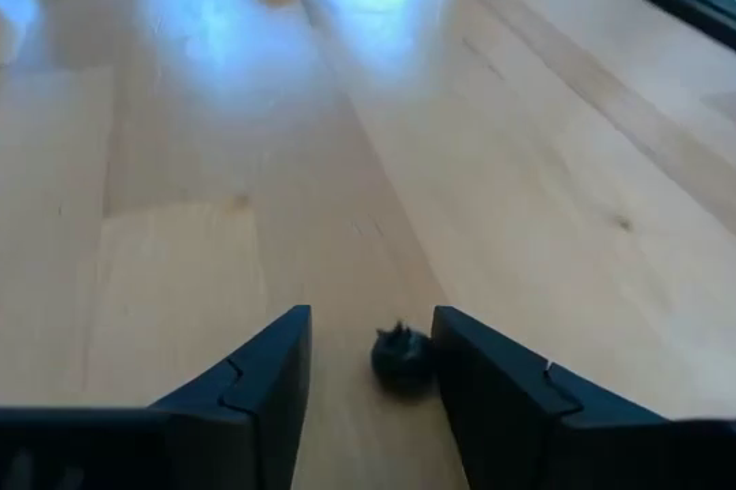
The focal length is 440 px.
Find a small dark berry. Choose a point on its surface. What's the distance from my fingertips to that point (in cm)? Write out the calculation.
Where the fingertips would meet: pixel (375, 326), depth ≈ 11.0 cm
Small dark berry: pixel (402, 357), depth ≈ 10.4 cm
Ahead = object depth − fingertip depth = 10.4 − 11.0 = -0.6 cm
Right of the fingertips ≈ 0.6 cm
Down from the fingertips ≈ 0.6 cm
Straight-line distance = √(ahead² + right² + down²) = √((-0.6)² + 0.6² + 0.6²) = 1.0 cm
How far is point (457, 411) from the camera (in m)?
0.092
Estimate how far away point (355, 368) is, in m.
0.110
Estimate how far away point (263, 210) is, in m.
0.144
